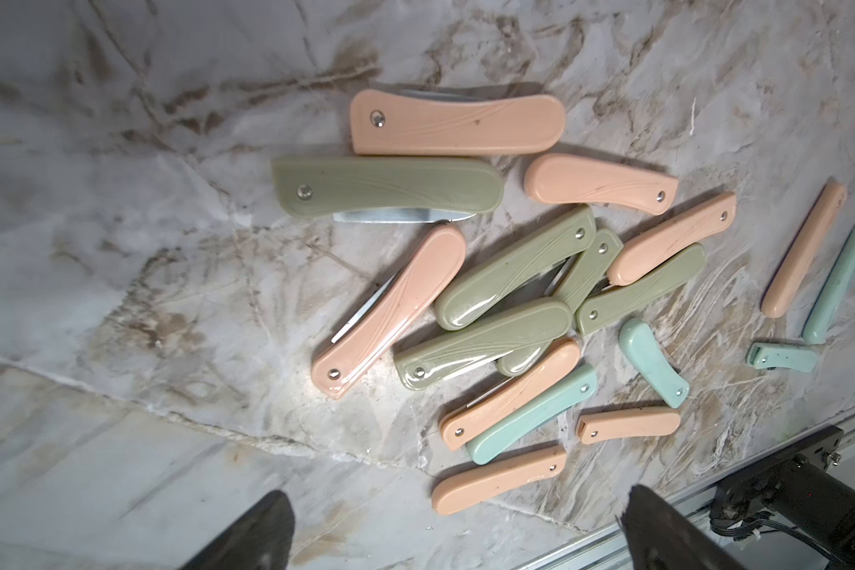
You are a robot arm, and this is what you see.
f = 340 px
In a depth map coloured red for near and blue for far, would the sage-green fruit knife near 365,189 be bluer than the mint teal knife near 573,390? No
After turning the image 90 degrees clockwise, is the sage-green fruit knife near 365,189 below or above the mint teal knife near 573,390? Above
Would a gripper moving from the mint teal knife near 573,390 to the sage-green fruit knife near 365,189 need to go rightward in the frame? No
